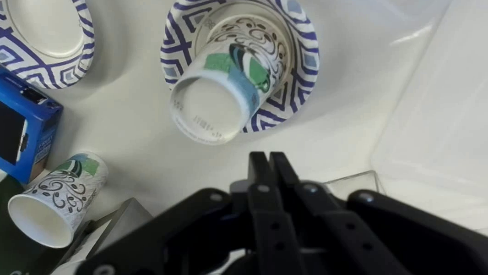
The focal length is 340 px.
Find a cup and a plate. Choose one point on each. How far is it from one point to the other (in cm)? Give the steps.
Cup: pixel (70, 196), depth ≈ 41.6 cm
Plate: pixel (31, 17), depth ≈ 38.8 cm
Offset in the image plane ≈ 21.4 cm
Depth offset = 41.6 − 38.8 = 2.8 cm
Total distance = √(offset in the image plane² + depth offset²) = √(21.4² + 2.8²) = 21.6 cm
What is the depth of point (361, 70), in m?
0.319
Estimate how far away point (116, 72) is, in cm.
39.8
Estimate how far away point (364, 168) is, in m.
0.377
